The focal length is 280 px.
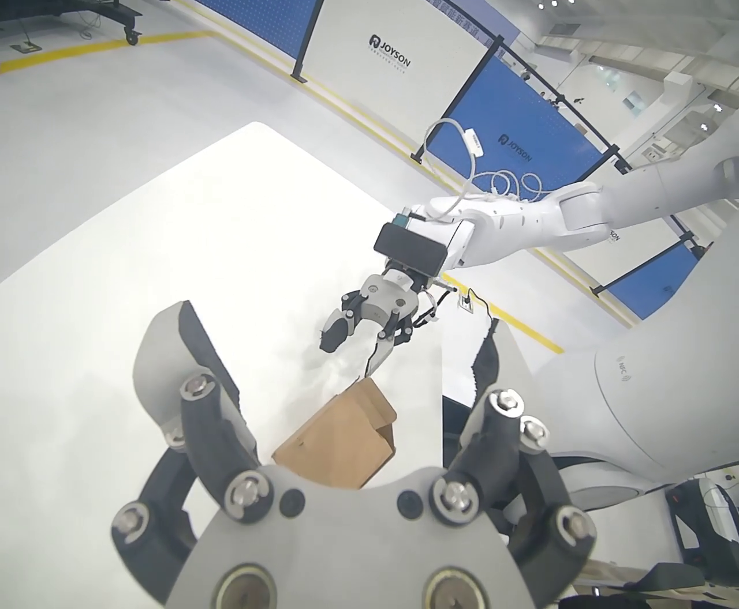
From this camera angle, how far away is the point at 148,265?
34.8 cm

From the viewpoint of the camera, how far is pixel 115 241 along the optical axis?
0.34m

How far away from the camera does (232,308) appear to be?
0.38m

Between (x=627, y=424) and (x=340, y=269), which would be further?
(x=340, y=269)

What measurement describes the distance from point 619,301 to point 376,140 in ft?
12.17

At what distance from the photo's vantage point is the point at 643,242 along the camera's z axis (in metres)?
2.92

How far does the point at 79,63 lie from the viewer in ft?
4.39

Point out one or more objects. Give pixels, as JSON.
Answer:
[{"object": "carton", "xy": [340, 437]}]

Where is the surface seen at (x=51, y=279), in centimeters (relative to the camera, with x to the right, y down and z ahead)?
(-33.1, -3.3, 28.0)

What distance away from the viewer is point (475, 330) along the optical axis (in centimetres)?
177.2

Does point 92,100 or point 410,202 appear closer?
point 92,100

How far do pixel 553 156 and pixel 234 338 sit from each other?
3.40m

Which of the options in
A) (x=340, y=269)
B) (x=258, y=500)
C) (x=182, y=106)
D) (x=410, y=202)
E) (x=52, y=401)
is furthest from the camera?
(x=410, y=202)

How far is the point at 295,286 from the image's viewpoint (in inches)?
17.98

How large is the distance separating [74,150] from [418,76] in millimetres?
2657

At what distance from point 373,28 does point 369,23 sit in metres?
0.05

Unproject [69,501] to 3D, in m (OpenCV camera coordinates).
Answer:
(-0.233, 0.158, 0.202)

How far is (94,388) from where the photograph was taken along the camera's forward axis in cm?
25.4
